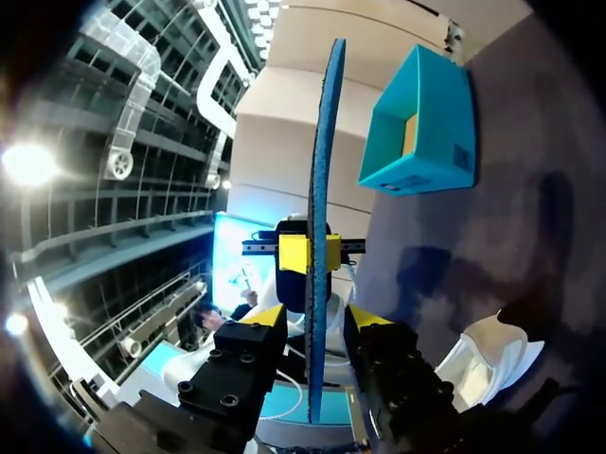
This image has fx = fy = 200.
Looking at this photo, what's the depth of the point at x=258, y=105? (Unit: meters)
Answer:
1.41 meters
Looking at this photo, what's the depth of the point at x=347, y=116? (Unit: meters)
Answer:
1.47 meters
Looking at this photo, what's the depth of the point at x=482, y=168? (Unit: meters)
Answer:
0.25 meters
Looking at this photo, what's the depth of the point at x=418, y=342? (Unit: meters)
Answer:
0.32 meters
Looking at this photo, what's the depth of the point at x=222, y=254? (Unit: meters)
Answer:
1.69 meters
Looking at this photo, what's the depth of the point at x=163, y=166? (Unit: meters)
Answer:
3.95 meters
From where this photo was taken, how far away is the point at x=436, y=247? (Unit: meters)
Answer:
0.37 meters
